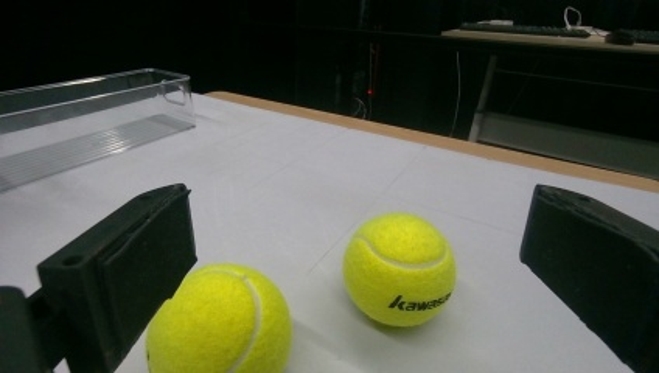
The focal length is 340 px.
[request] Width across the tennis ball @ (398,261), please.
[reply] Approximately 6.1 centimeters.
